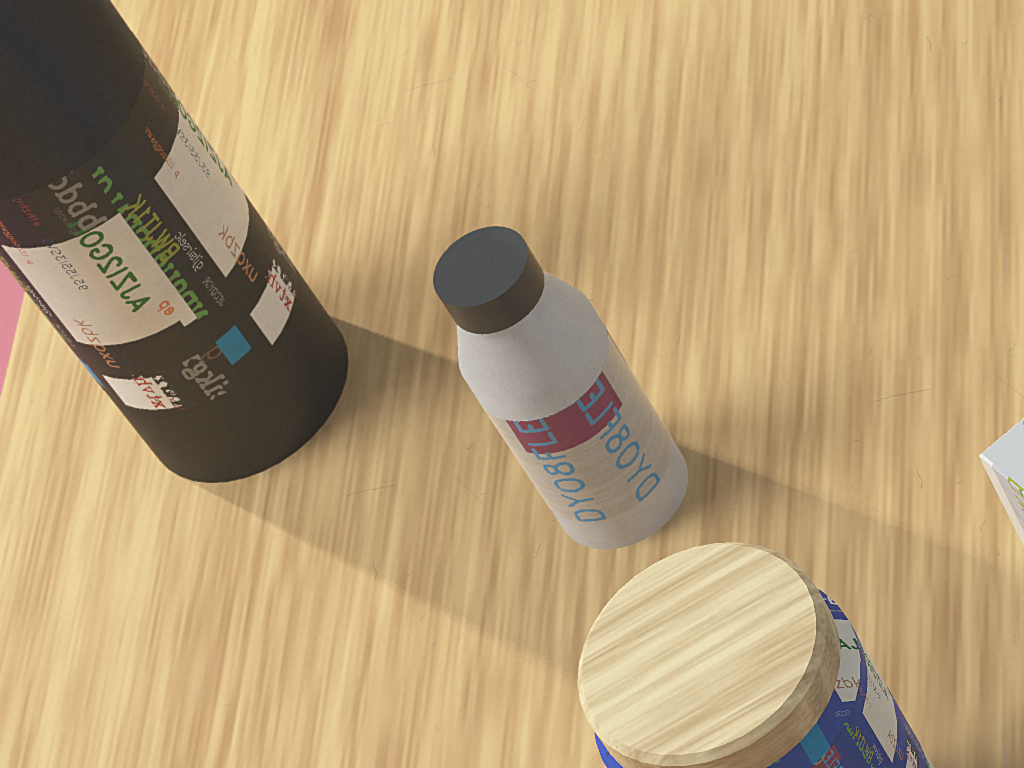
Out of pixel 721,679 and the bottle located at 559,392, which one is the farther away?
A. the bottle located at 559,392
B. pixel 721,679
A
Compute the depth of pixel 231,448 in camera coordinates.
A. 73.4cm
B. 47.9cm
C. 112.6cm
C
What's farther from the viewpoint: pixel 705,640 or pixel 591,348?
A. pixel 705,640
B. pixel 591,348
B
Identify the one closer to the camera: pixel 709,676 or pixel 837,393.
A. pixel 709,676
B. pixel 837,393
A
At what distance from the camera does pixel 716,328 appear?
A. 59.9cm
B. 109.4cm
B
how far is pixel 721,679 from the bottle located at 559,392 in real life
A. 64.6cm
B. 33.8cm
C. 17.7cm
C
